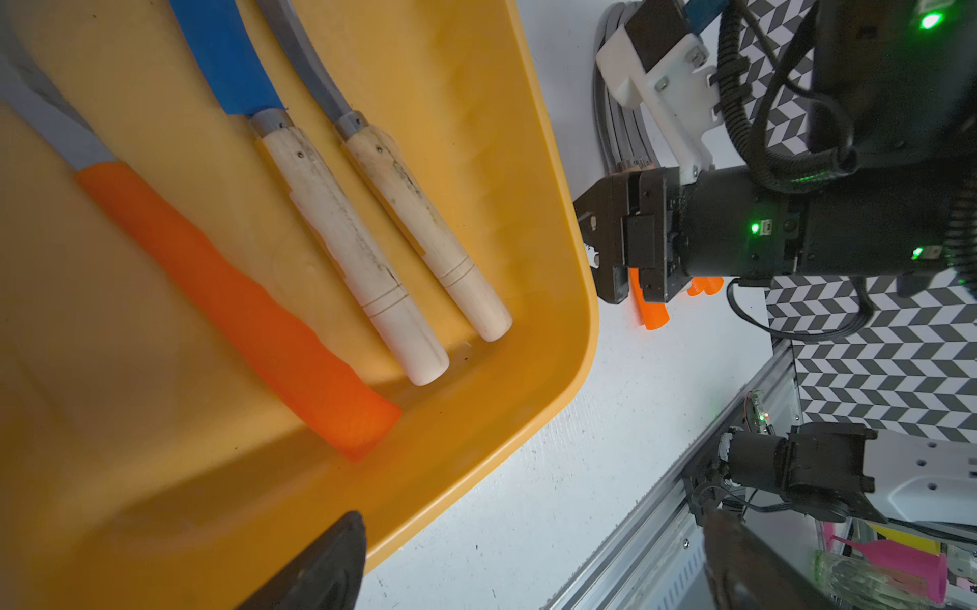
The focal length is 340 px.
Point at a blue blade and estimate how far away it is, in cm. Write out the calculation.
Pixel: (211, 24)
Opposite edges: (199, 66), (250, 43)
Size in the image = √((250 - 199)² + (66 - 43)²) = 56 px
Actual size ≈ 2.3 cm
Depth = focal length · actual size / size in the image = 340 · 2.3 / 56 = 14.0 cm
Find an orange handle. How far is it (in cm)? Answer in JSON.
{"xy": [317, 384], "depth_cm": 15.5}
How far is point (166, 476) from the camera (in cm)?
14.1
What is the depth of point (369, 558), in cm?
12.8
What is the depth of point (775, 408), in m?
0.531
